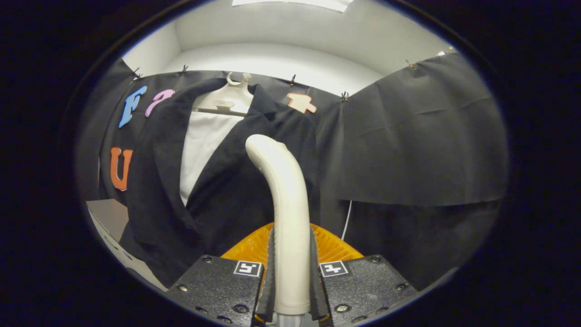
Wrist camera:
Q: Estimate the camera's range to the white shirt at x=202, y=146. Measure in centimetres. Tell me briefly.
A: The z-distance from the camera to the white shirt at x=202, y=146 is 21.6 centimetres.
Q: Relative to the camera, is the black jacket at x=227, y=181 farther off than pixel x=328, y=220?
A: no
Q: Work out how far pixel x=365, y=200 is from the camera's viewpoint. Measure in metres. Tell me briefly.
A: Pixel x=365, y=200 appears at a camera distance of 0.564 metres.
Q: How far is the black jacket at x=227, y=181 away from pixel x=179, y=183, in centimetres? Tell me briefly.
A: A straight line from the black jacket at x=227, y=181 to pixel x=179, y=183 would be 8.8 centimetres long.
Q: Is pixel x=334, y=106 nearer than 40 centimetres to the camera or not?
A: no
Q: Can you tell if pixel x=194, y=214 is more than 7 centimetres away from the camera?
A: yes
